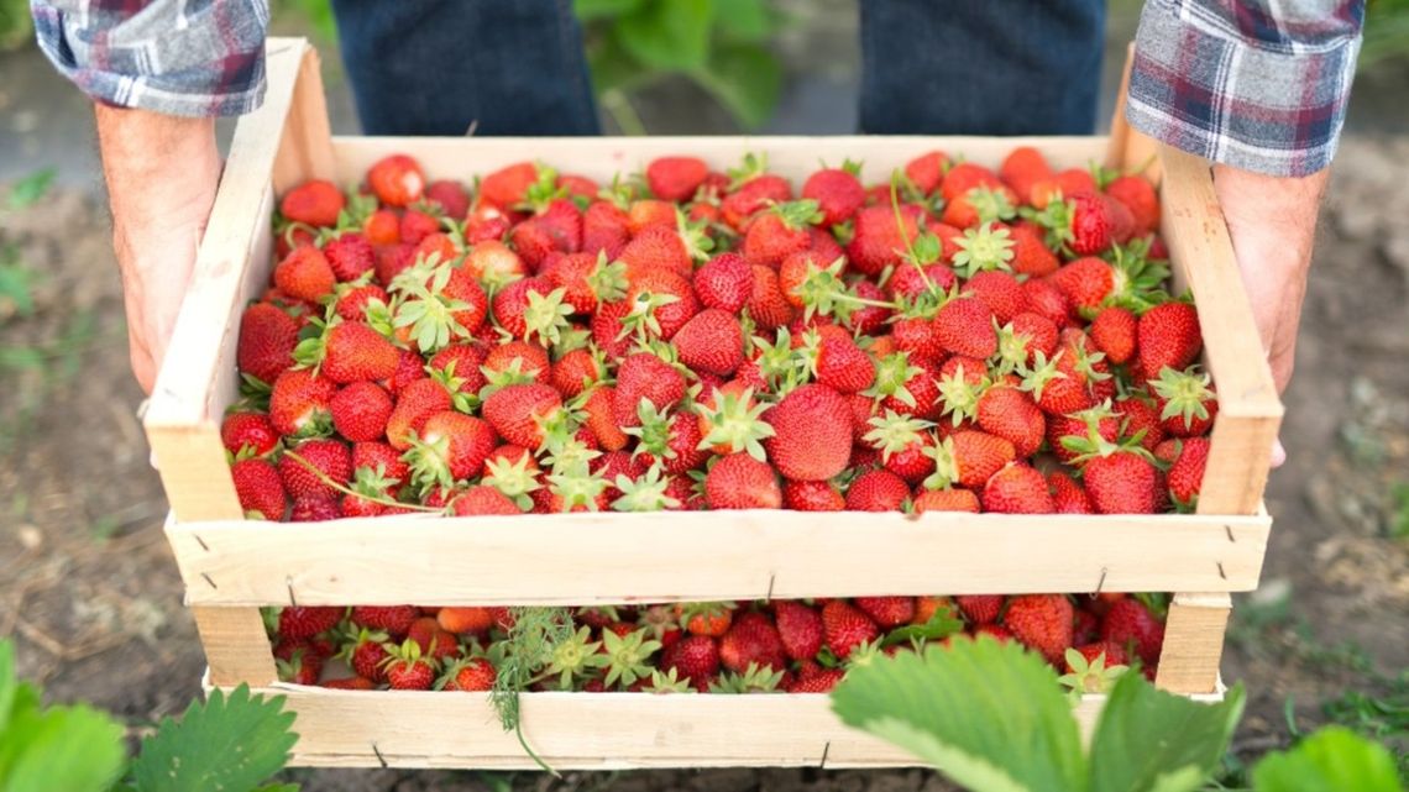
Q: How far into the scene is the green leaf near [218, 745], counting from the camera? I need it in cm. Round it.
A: 97
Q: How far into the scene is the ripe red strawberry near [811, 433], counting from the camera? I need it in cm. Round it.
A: 103
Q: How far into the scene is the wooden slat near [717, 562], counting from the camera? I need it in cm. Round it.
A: 101
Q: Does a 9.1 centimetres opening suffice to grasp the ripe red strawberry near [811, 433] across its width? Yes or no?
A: Yes
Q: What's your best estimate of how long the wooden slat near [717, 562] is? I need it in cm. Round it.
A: 49
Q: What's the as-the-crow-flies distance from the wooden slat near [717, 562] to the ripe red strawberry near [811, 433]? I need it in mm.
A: 76
